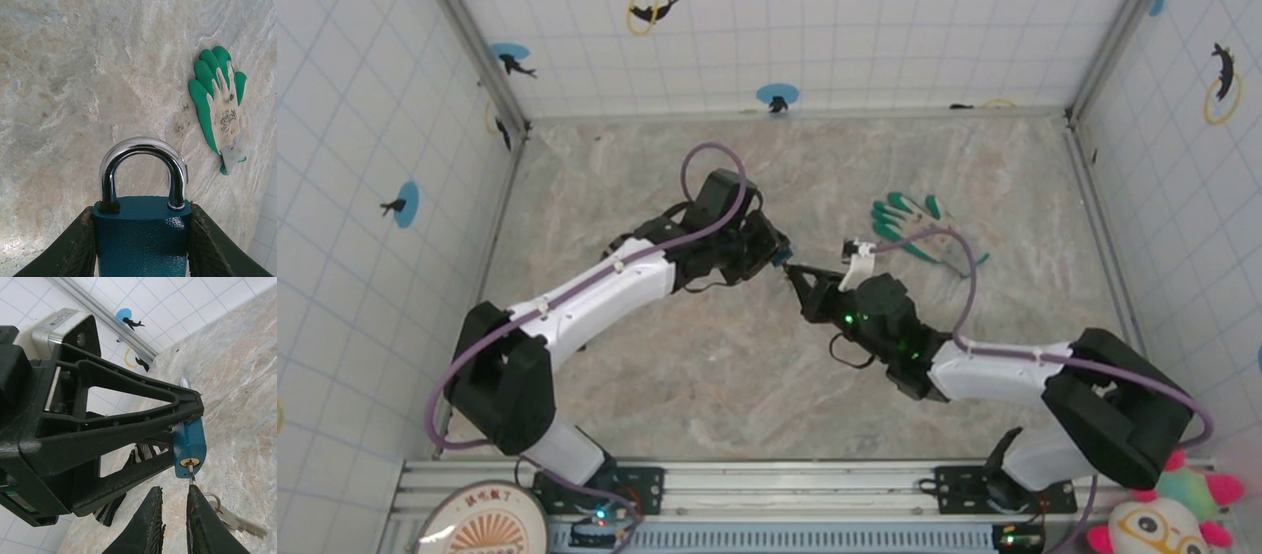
- If I want the fingers aimed exactly at the blue padlock located at 189,441, how do I shift them without going forward?
- Right 0.7 centimeters / up 1.5 centimeters.
- Depth of the blue padlock located at 189,441 from the viewer?
- 10.7 centimeters.
